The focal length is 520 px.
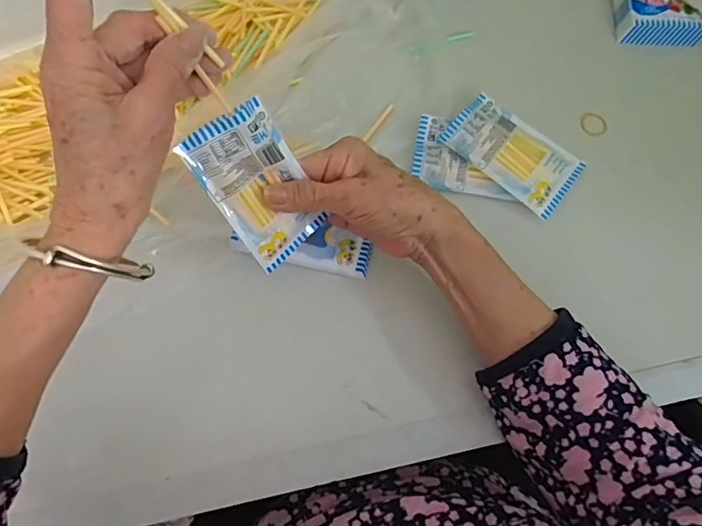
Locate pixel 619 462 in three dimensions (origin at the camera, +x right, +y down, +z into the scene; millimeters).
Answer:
(153, 113, 313)

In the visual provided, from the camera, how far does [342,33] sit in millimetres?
453

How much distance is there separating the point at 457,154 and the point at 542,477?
0.238m

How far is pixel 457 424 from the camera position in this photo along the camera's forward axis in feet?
1.232

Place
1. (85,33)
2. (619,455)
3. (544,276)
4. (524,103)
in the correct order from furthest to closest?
(524,103) → (544,276) → (619,455) → (85,33)

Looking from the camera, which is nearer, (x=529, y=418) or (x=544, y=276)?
(x=529, y=418)

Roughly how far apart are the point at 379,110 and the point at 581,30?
0.205 m

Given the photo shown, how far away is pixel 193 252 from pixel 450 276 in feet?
0.645

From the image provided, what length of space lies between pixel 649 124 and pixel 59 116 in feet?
1.535

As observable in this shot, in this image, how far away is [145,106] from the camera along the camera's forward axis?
0.241 m

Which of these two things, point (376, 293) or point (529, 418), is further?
point (376, 293)

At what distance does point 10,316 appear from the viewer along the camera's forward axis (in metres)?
0.233

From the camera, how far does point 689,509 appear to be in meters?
0.287

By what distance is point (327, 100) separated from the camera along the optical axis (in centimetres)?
41.5

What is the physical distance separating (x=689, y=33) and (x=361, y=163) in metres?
0.334

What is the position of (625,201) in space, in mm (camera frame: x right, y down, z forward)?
(253, -59, 493)

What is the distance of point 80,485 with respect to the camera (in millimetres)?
346

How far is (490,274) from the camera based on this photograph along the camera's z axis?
33.8 centimetres

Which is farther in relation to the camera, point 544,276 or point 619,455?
point 544,276

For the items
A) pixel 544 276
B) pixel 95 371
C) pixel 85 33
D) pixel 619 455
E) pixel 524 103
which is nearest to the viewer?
pixel 85 33

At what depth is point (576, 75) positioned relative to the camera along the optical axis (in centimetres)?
48.6

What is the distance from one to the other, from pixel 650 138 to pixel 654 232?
0.276ft

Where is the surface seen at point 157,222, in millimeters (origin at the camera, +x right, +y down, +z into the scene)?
(-150, -32, 396)
